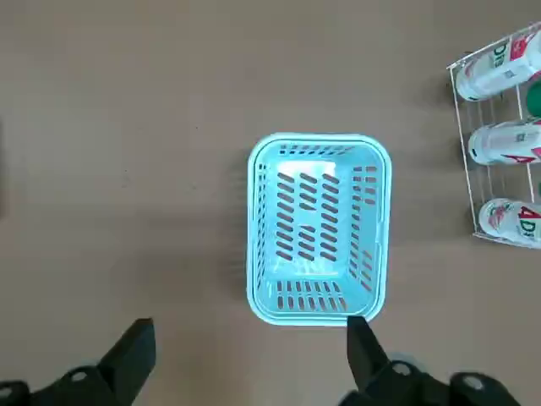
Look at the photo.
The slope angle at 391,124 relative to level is 0 deg.
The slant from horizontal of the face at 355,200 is 85 deg.
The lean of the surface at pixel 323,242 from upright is 89 deg.
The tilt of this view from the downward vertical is 4 deg.
